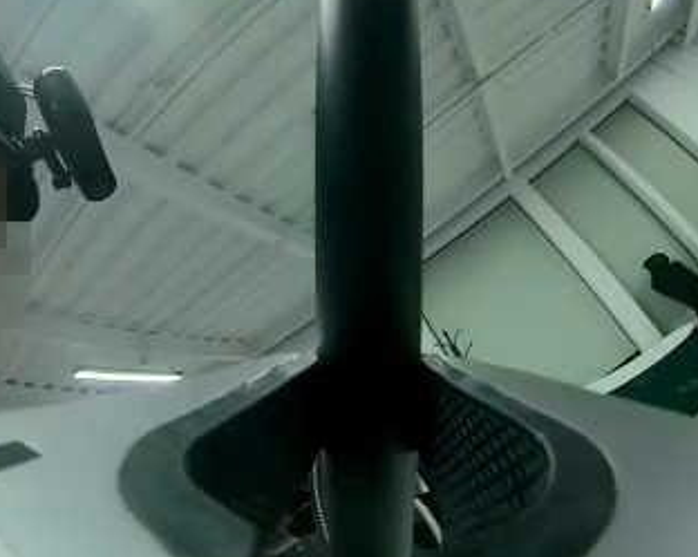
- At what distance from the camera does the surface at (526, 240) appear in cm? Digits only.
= 302
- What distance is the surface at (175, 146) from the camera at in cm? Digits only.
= 162
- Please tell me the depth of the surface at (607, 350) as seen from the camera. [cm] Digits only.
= 255
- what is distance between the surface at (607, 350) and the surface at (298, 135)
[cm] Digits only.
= 306
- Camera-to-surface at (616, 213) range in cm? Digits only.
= 260
